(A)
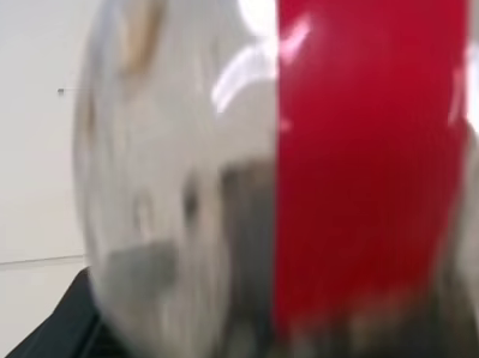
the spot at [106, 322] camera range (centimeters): 6.7
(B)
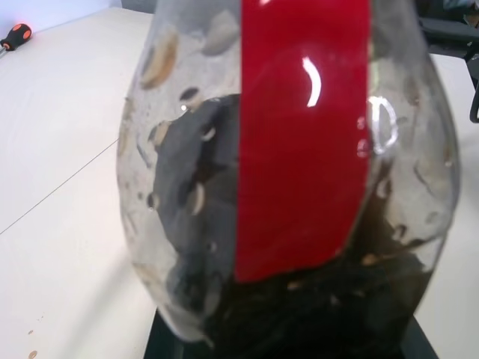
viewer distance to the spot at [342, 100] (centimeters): 10.5
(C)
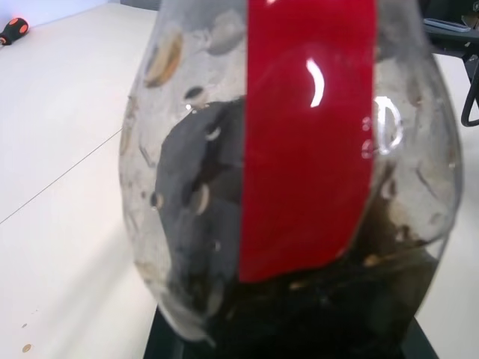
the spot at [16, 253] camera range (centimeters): 21.6
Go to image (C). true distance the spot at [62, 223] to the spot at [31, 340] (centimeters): 8.9
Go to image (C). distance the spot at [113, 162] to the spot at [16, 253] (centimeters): 11.4
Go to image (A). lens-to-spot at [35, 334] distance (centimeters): 6.8
